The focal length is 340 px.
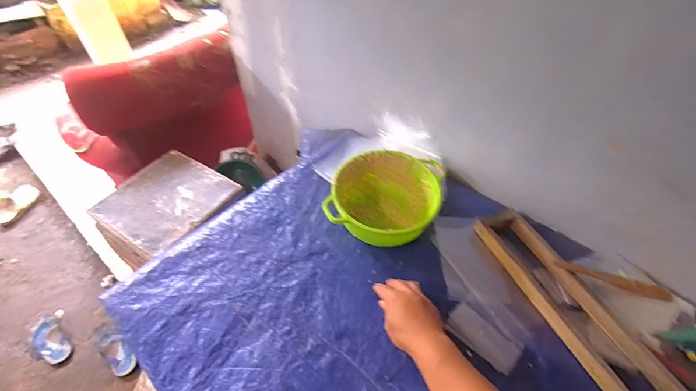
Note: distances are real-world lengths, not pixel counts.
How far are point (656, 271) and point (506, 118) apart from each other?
388 mm

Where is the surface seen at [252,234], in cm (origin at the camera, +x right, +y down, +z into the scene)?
(-19.6, 8.0, 69.5)

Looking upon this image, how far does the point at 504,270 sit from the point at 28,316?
1.986 metres

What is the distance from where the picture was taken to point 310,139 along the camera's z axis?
40.49 inches

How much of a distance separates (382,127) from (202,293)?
568 mm

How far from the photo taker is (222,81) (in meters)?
1.276

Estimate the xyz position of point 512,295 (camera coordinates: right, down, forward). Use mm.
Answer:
(299, 181, 613)

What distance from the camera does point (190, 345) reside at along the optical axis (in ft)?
1.789

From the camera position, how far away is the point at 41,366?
135.6 centimetres

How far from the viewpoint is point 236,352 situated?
538 mm

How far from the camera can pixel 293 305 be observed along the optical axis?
1.950 ft

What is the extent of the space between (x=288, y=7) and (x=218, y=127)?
0.659 meters

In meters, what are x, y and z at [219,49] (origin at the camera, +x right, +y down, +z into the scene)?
(-0.456, -0.520, 1.199)

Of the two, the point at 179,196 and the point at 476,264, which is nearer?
the point at 476,264

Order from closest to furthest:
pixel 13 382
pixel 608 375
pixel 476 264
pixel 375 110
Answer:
1. pixel 608 375
2. pixel 476 264
3. pixel 375 110
4. pixel 13 382

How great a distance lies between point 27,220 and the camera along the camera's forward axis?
73.52 inches

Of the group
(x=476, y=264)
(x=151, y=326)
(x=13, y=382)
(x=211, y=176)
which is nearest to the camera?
(x=151, y=326)

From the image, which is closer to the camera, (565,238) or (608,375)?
(608,375)

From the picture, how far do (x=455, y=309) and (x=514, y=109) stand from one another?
39.5 cm

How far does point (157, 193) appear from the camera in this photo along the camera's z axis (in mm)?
952

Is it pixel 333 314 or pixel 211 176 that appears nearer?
pixel 333 314

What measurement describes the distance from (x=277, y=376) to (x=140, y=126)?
1.084 metres

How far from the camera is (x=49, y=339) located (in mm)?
1437
